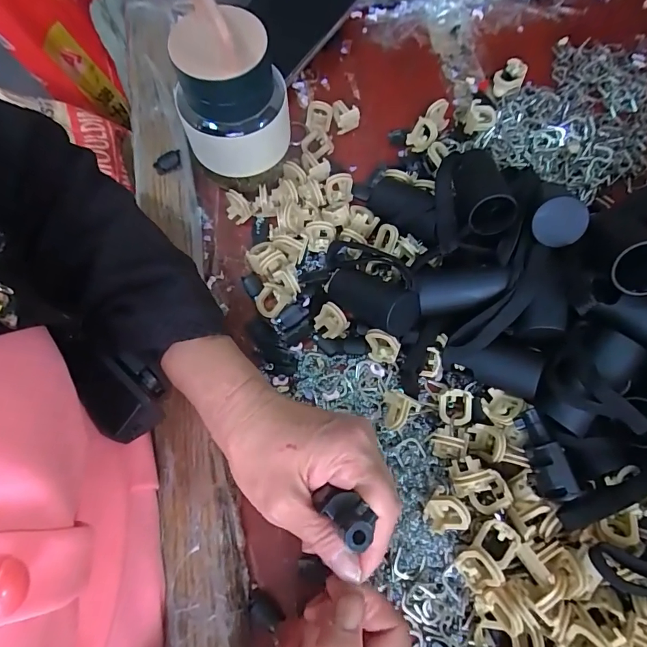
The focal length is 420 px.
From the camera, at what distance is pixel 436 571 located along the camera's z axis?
25.7 centimetres

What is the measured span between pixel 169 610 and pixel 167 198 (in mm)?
280

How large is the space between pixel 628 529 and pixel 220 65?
35.5cm

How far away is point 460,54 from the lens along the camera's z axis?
39.5 centimetres

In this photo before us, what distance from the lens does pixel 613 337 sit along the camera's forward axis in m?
0.232

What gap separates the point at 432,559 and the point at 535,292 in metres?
0.176

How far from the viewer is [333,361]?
0.303 metres

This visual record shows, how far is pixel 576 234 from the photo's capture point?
0.247 m

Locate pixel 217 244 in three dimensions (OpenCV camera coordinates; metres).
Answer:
(-0.083, -0.062, 0.332)

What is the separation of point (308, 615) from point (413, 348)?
0.544 feet

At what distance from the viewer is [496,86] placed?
0.372m

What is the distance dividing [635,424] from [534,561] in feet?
0.311

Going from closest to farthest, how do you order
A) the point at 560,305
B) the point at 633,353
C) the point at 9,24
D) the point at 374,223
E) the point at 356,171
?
the point at 633,353
the point at 560,305
the point at 374,223
the point at 356,171
the point at 9,24

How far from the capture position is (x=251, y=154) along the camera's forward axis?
0.303m

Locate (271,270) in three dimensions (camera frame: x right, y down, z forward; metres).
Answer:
(-0.039, -0.040, 0.318)

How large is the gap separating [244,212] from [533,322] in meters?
0.226

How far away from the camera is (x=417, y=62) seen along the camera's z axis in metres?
0.389

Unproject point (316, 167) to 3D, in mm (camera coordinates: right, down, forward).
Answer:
(-5, -125, 336)

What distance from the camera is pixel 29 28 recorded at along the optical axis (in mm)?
667

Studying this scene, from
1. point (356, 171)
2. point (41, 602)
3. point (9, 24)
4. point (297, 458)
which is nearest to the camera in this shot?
point (41, 602)

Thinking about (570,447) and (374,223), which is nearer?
(570,447)
